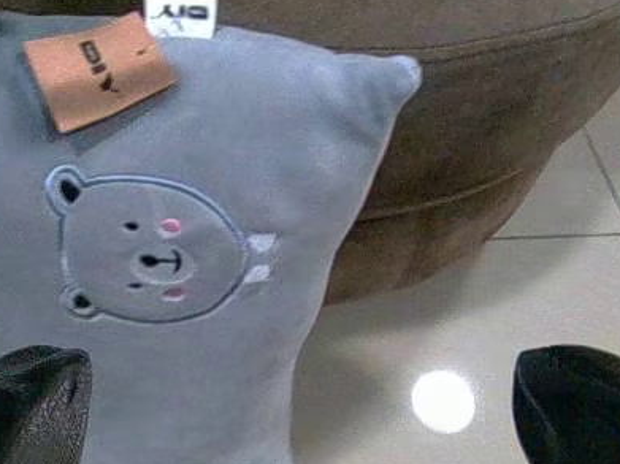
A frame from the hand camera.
Operator: Taking max over x of the image's centre point and the pillow at <159, 239>, which would be picked, the centre or the object?
Robot: the centre
Operator: Which edge of the photo, left or right, is the pillow at <159, 239> nearer to?
Robot: left
